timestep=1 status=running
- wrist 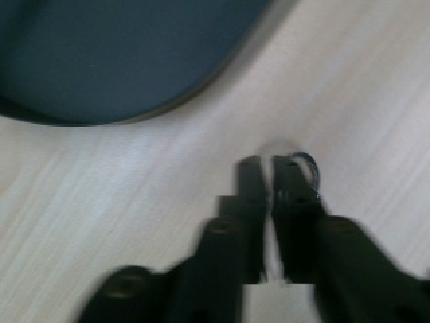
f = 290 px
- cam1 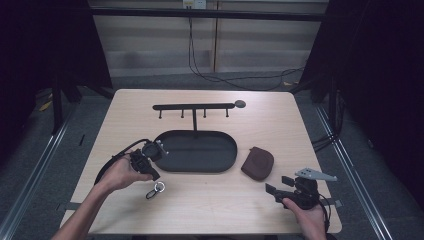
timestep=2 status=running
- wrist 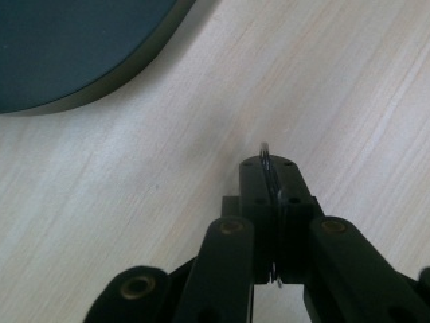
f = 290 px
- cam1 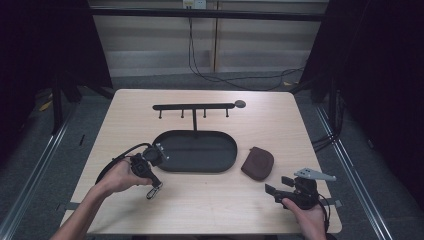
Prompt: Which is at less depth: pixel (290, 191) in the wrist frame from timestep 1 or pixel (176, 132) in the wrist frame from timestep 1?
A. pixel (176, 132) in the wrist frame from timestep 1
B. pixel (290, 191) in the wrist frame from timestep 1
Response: B

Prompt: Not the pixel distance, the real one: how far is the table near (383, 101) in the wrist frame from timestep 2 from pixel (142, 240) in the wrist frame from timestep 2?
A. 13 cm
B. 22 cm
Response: A

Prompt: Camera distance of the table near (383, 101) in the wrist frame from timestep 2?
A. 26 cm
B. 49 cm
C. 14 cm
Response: C

